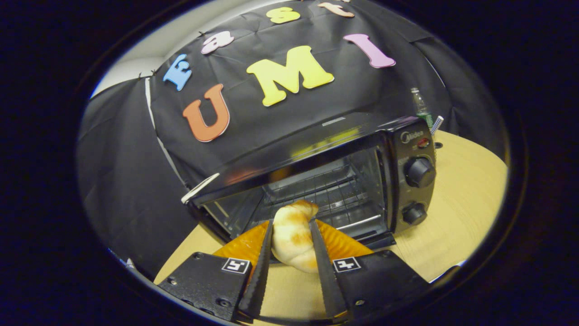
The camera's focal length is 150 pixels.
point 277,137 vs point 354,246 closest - Point 354,246
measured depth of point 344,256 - 75 mm
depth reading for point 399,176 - 126 mm
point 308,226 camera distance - 134 mm
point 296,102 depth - 573 mm
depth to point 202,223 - 181 mm
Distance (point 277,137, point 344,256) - 597 mm
